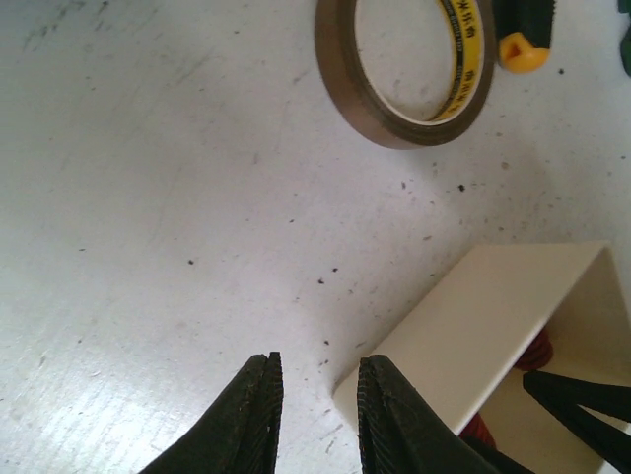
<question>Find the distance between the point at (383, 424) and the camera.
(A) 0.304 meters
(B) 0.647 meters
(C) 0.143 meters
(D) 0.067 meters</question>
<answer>D</answer>
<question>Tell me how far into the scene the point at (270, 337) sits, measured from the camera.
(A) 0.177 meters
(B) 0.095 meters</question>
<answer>A</answer>
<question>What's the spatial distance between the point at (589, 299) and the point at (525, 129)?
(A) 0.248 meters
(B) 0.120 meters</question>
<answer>B</answer>
